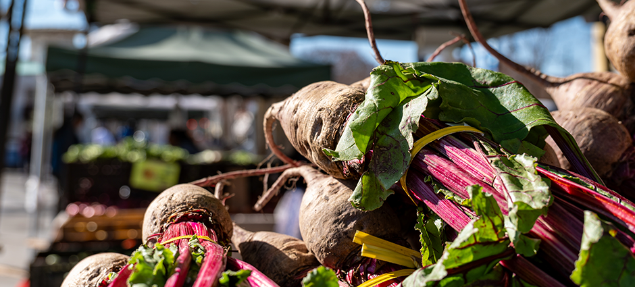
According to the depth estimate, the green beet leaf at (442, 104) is 33.9 cm from the camera.
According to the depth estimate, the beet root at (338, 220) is 37.6 cm from the camera.
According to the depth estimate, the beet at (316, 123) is 38.5 cm from the camera.
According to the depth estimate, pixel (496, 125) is 34.5 cm from the camera.
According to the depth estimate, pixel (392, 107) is 33.8 cm from the camera.
